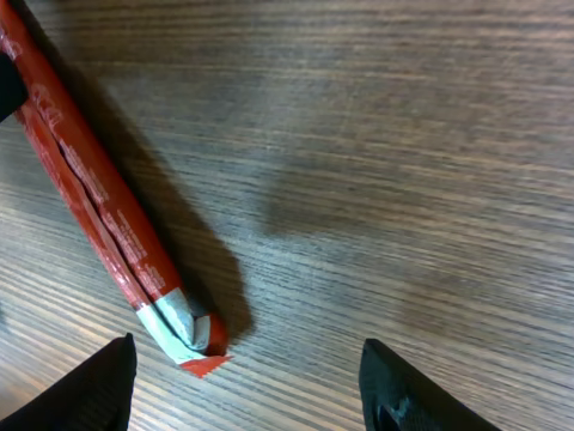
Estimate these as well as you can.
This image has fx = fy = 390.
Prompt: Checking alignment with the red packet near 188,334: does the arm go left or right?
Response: Should be left.

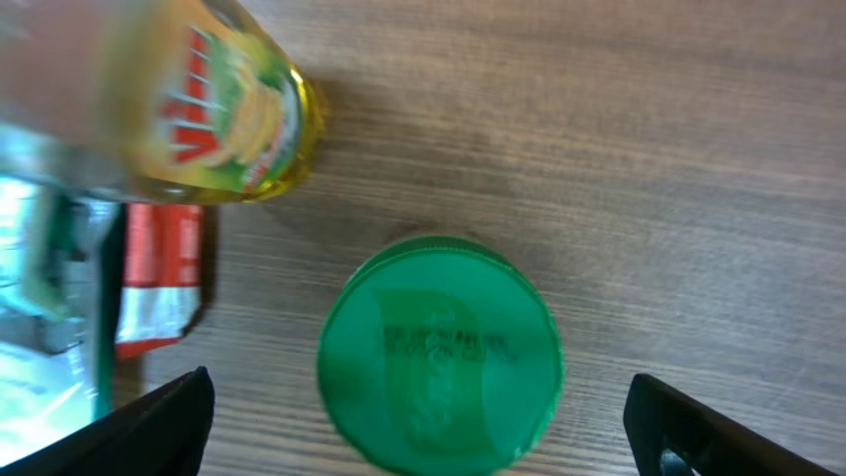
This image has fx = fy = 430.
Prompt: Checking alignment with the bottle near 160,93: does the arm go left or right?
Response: Should be left.

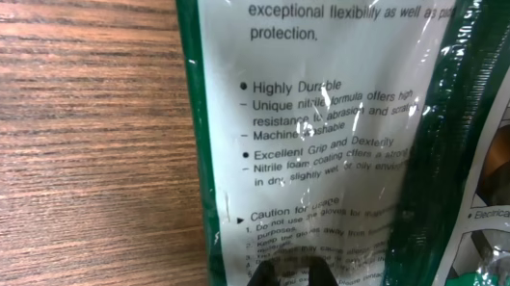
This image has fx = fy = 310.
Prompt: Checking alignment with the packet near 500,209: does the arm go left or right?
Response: Should be right.

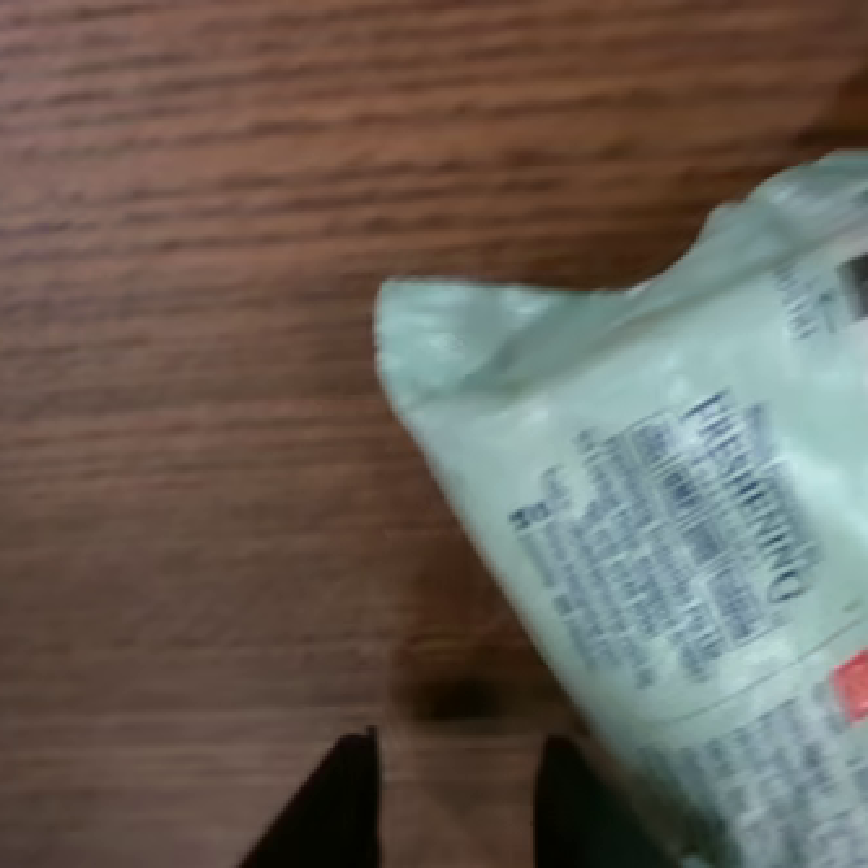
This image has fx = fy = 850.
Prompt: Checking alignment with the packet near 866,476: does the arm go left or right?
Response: Should be right.

